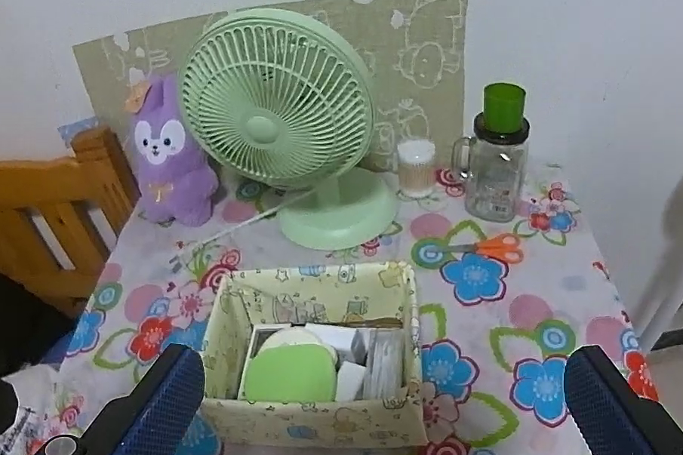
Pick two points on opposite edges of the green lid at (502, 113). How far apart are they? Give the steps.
Actual span ≈ 6.4 cm
Endpoints: (501, 133), (505, 82)
Span in pixels = √((505 - 501)² + (133 - 82)²) = 51 px
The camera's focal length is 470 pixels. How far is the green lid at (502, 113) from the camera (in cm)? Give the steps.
Depth = focal length · actual span / span in pixels = 470 · 6.4 / 51 = 59.0 cm
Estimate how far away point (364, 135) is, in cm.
48.5
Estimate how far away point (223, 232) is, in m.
0.67
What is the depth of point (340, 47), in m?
0.41
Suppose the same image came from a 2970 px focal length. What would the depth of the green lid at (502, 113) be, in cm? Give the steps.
Depth = focal length · actual span / span in pixels = 2970 · 6.4 / 51 = 372.7 cm
